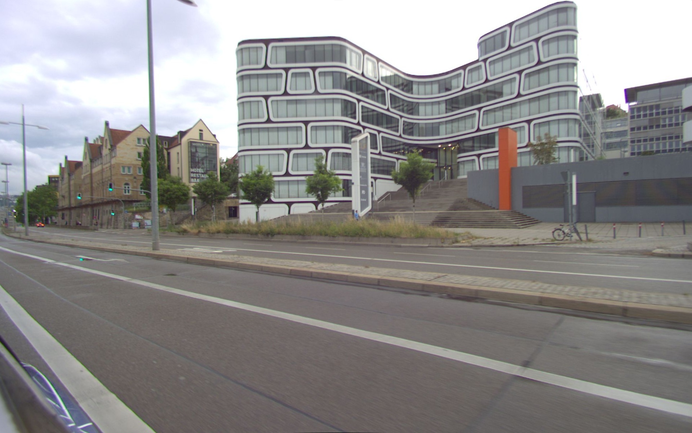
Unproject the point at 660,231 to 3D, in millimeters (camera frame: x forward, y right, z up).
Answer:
(23796, 21191, -1034)

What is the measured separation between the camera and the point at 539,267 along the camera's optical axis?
11125 mm

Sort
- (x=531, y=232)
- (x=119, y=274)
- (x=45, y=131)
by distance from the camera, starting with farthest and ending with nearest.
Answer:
1. (x=45, y=131)
2. (x=531, y=232)
3. (x=119, y=274)

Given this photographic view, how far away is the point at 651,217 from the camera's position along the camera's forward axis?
30185 millimetres

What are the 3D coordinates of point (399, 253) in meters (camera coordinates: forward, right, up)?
(17.43, 2.83, -1.82)

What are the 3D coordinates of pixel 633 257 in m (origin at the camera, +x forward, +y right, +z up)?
(13.72, 11.17, -1.55)

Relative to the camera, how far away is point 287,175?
160ft

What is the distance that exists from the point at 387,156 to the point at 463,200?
21.6m

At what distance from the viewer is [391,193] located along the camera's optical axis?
5578 centimetres

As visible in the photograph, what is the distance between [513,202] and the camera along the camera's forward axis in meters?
37.0

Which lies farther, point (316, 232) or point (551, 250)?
point (316, 232)

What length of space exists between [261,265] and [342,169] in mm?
38592

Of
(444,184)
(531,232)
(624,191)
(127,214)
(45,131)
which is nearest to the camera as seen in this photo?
(531,232)

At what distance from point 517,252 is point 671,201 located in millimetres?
22997

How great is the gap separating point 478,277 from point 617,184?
30702mm

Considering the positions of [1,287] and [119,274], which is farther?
[119,274]

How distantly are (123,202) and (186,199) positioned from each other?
36.4 meters

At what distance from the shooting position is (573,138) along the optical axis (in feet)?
154

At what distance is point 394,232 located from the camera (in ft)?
72.3

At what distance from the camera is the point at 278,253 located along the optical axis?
18.1 m

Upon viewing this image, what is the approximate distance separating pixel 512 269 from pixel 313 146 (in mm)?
40040

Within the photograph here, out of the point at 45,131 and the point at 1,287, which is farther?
the point at 45,131

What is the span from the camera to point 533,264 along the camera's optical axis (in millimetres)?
12470
